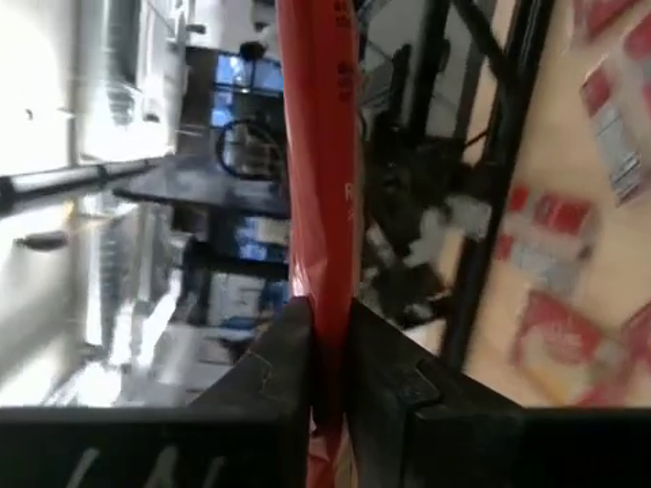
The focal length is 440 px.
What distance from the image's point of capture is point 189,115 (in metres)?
5.08

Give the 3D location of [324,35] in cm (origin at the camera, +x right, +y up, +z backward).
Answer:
(0.0, 3.9, -8.3)

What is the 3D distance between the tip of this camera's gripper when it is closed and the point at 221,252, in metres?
1.07

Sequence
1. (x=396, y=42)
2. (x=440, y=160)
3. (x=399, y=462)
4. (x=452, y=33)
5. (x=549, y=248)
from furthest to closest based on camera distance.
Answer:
(x=396, y=42), (x=452, y=33), (x=440, y=160), (x=549, y=248), (x=399, y=462)

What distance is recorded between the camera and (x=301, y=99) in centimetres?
8.5

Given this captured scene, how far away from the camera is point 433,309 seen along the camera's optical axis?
38.1 centimetres

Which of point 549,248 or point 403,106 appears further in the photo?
point 403,106

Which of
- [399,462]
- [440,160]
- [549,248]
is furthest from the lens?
[440,160]

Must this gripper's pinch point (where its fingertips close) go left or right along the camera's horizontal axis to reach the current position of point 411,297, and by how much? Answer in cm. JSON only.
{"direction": "right", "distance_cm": 6.9}

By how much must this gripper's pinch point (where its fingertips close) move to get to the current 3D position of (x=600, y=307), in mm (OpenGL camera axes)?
(281, -45, -366)

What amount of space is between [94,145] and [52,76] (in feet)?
2.70

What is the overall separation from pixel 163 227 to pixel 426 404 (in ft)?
18.20

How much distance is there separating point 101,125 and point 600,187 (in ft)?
15.81

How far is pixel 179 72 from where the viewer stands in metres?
5.09

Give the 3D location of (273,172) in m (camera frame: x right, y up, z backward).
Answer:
(-0.067, 0.090, -0.553)

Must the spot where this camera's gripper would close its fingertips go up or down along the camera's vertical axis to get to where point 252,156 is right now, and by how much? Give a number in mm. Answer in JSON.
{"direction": "up", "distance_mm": 134}

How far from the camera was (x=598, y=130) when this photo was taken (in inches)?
19.64

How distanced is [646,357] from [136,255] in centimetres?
539.5

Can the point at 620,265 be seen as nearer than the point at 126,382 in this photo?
Yes

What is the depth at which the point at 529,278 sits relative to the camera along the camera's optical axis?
0.59 meters

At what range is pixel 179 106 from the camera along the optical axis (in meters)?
5.13

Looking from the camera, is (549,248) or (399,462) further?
(549,248)

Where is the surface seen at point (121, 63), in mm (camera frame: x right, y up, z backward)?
(-2102, 1867, -4351)

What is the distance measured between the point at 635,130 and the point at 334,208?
0.48 metres

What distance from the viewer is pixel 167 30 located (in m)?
4.94

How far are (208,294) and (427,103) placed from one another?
15.119ft

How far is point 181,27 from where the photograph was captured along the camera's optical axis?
505.6 centimetres
